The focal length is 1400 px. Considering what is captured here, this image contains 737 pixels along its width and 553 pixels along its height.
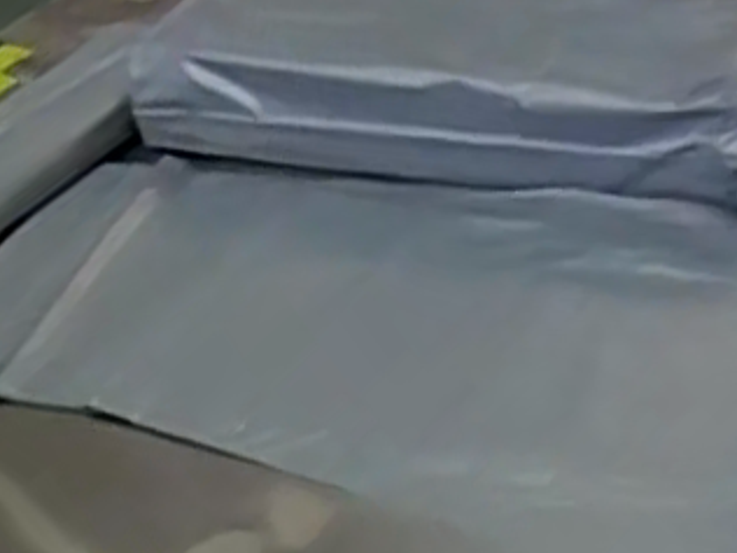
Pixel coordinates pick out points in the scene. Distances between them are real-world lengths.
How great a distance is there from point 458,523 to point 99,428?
28.8 centimetres

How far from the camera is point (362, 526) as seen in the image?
0.975 m

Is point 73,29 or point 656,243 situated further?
point 73,29

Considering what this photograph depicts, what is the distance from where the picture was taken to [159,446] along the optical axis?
3.354 feet

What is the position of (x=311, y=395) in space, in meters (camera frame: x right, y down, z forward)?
(-0.046, 0.095, 1.127)

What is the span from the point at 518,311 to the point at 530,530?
9.61 inches

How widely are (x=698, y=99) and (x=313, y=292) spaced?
0.352m

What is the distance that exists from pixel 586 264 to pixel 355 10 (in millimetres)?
349

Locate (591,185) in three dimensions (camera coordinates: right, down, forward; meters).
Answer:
(0.197, -0.080, 1.228)

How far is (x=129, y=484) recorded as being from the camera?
1017 mm

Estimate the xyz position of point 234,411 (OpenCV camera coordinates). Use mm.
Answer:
(-106, 107, 1115)

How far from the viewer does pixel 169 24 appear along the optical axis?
1394 millimetres

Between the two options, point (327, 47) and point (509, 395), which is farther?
point (327, 47)

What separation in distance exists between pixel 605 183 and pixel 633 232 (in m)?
0.057

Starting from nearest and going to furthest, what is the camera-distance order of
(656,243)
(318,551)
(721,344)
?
(318,551) < (721,344) < (656,243)

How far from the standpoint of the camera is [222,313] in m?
1.151

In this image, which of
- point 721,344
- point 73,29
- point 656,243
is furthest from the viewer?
point 73,29

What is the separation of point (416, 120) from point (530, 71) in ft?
0.394

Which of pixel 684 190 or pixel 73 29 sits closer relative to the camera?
pixel 684 190

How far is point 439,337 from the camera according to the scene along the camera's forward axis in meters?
1.150

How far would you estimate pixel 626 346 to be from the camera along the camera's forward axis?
1097 millimetres

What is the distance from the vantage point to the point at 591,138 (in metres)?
1.201

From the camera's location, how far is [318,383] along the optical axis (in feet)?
3.731
